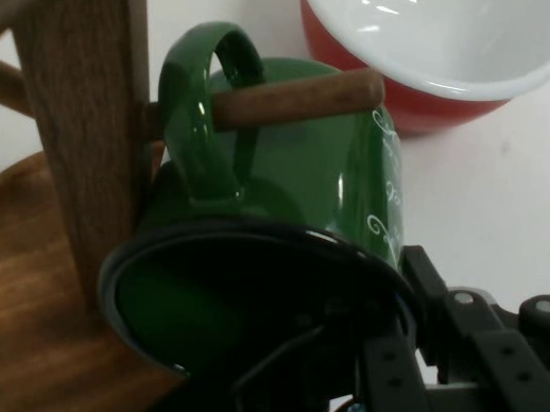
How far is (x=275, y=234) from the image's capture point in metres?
0.140

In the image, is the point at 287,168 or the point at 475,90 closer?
the point at 287,168

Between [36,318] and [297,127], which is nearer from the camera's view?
[297,127]

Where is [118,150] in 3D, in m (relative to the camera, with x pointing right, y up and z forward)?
(-0.042, 0.015, 0.172)

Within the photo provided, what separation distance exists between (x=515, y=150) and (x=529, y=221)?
4.4 centimetres

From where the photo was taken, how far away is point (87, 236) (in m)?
0.217

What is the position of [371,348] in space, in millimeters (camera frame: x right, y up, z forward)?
(18, -27, 122)

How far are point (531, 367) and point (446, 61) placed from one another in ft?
0.894

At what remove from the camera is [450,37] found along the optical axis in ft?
1.168

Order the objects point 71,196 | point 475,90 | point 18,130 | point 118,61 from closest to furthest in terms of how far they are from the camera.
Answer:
point 118,61
point 71,196
point 475,90
point 18,130

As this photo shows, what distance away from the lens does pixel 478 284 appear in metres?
0.316

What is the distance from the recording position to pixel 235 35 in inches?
6.46

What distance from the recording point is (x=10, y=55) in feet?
1.135

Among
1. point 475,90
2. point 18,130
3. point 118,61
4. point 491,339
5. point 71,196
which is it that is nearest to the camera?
point 491,339

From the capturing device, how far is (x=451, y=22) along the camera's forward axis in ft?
1.168

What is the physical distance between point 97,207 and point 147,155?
2.6 centimetres

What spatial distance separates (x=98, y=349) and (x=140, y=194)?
107 millimetres

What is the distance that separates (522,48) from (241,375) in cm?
25.6

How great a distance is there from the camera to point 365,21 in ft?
1.170

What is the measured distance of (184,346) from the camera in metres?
0.199

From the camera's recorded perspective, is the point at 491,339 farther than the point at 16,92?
No

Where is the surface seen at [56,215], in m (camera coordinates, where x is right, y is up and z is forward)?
(-0.102, -0.004, 0.304)

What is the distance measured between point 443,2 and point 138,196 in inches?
9.31
